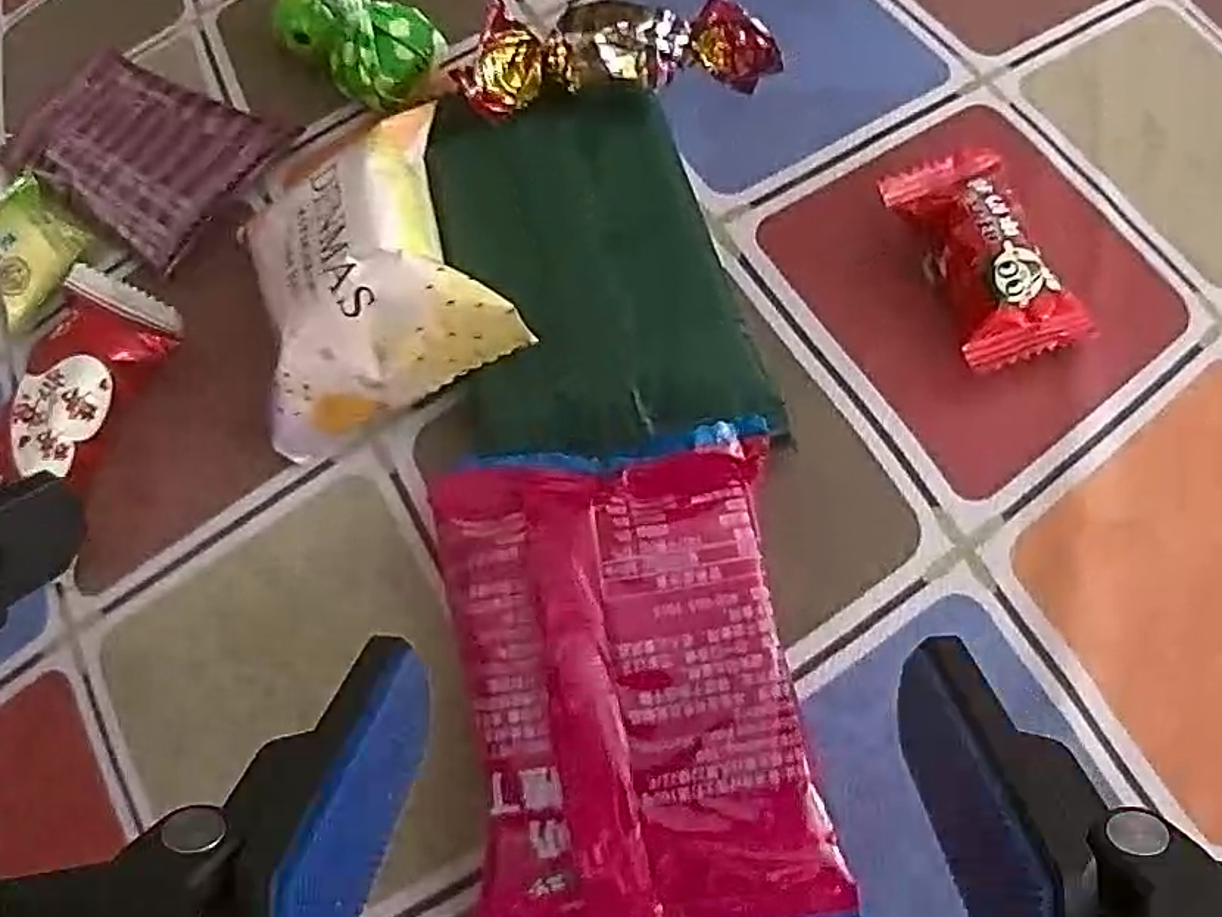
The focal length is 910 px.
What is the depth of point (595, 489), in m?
0.136
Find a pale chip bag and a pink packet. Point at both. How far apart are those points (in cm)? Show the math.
Pale chip bag: pixel (376, 318), depth ~ 14.0 cm
Pink packet: pixel (654, 810), depth ~ 11.7 cm
Offset in the image plane ~ 8.3 cm
Depth offset = 14.0 - 11.7 = 2.3 cm
Distance = sqrt(offset in the image plane**2 + depth offset**2) = sqrt(8.3**2 + 2.3**2) = 8.6 cm
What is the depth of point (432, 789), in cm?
13.2
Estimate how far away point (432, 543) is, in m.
0.150
